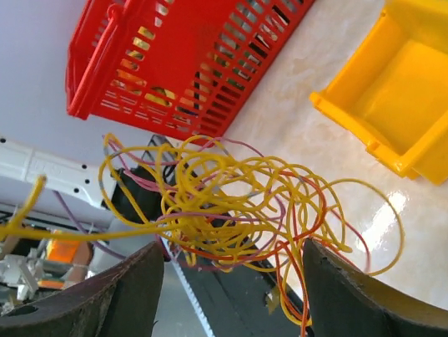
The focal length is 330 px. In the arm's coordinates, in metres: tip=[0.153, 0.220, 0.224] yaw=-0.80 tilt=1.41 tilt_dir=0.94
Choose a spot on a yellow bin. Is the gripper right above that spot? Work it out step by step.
Yellow bin: at (420, 92)
Spot straight below the gripper: (415, 303)
Gap right in the image ~ 0.056 m
Gap up in the image ~ 0.198 m
Image right, in the arm's axes = (cos(yaw), sin(yaw)) = (cos(-0.80), sin(-0.80)) = (0.697, -0.717)
Image up, in the arm's axes = (-sin(yaw), cos(yaw)) = (0.717, 0.697)
Move = gap right * image right + gap up * image up = 0.056 * (0.697, -0.717) + 0.198 * (0.717, 0.697) = (0.181, 0.098) m
Target = tip + move = (0.153, 0.220) + (0.181, 0.098) = (0.334, 0.318) m
Distance to move = sqrt(0.181**2 + 0.098**2) = 0.206 m
Lined up (within 0.02 m)? 0.206 >= 0.02, so no
